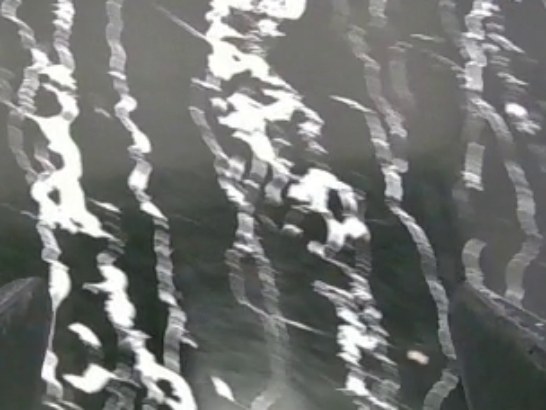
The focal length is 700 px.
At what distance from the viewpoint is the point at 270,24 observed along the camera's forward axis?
0.394 m

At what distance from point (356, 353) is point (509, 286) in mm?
97

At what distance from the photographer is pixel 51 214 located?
334mm

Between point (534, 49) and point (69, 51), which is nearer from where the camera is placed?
point (69, 51)

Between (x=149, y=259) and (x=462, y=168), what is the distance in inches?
7.16

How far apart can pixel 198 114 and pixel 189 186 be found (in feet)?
0.132

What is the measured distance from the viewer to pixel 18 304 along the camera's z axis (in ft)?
0.424

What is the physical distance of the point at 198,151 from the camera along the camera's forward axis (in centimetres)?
36.1

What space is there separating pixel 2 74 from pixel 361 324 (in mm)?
220

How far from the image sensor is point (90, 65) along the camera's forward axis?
0.361 meters

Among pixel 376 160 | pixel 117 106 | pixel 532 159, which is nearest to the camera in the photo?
pixel 117 106

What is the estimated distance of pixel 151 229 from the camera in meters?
0.343

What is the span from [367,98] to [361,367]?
14.8 cm

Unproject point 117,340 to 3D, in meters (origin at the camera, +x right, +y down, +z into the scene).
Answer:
(-0.072, 0.063, 0.324)

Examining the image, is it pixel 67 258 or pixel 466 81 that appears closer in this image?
pixel 67 258

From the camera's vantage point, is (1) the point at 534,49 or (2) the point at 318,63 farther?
(1) the point at 534,49

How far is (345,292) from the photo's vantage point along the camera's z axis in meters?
0.358

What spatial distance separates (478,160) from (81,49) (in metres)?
0.226

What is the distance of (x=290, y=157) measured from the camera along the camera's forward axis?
37.2 centimetres

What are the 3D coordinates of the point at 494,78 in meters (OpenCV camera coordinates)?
(0.132, -0.075, 0.420)

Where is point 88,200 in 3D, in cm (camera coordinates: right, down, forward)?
(-9.0, -0.2, 34.0)

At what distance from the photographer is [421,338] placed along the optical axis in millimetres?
360

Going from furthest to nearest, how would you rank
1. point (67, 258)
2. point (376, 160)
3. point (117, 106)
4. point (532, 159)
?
1. point (532, 159)
2. point (376, 160)
3. point (117, 106)
4. point (67, 258)
